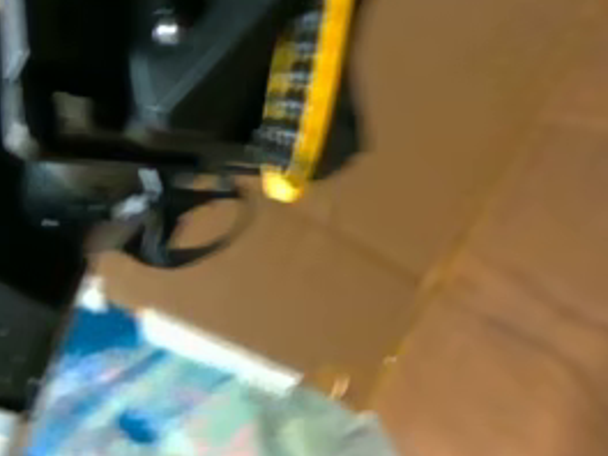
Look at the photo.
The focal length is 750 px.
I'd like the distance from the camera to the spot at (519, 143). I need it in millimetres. 981mm
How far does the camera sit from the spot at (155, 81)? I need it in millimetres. 177mm
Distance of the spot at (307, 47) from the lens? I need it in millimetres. 169mm
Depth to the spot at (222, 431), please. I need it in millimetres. 1041mm
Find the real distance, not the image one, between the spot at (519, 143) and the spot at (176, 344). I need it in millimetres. 525mm
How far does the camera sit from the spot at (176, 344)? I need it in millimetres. 994mm
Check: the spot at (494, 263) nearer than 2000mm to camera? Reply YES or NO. YES
